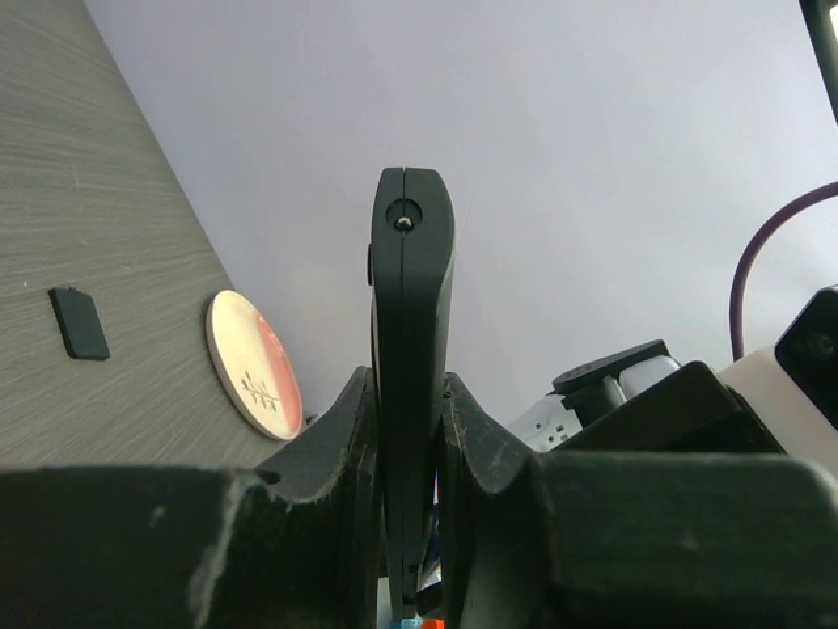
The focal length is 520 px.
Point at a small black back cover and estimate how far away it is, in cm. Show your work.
Location: (80, 323)
Opposite edges: (67, 287), (91, 360)
Span in the image = √((91 - 67)² + (360 - 287)²) = 77 px
True span ≈ 6.1 cm
Distance from the camera = focal length × true span / span in the image = 520 × 6.1 / 77 = 41.2 cm
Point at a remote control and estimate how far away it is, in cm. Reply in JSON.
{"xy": [410, 302], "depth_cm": 7.5}
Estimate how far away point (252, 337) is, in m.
0.691
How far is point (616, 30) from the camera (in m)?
0.731
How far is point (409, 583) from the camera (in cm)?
15.3
